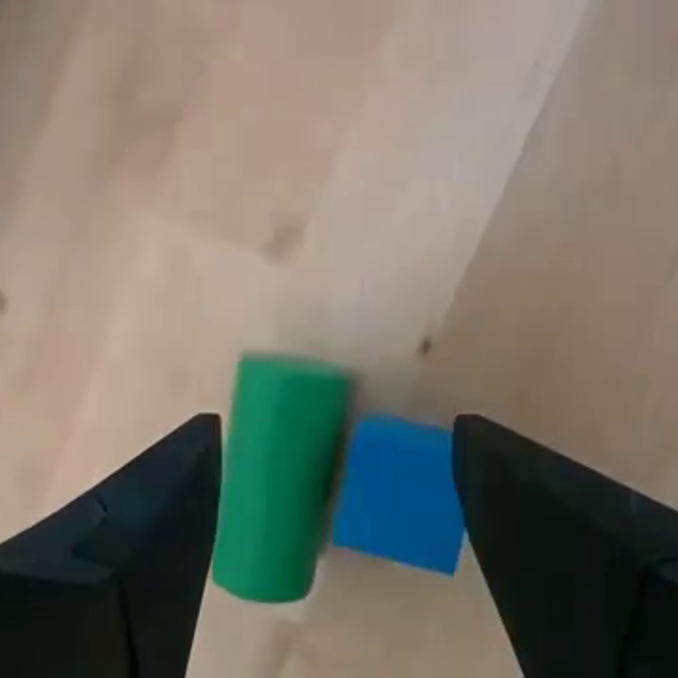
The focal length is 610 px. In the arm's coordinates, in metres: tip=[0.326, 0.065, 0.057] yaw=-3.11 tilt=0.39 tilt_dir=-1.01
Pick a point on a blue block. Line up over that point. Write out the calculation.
Blue block: pixel (400, 524)
Spot straight below the gripper: (352, 423)
Gap right in the image: about 0.011 m
Gap up in the image: about -0.022 m
Image right, in the arm's axes = (cos(yaw), sin(yaw)) = (cos(-3.11), sin(-3.11)) = (-1.000, -0.032)
Image up, in the arm's axes = (-sin(yaw), cos(yaw)) = (0.032, -1.000)
Move = gap right * image right + gap up * image up = 0.011 * (-1.000, -0.032) + (-0.022) * (0.032, -1.000) = (-0.012, 0.022) m
New position = tip + move = (0.326, 0.065) + (-0.012, 0.022) = (0.314, 0.087) m
Length of the move = sqrt((-0.012)^2 + 0.022^2) = 0.025 m
Lined up already (within 0.02 m)? 0.025 >= 0.02, so no
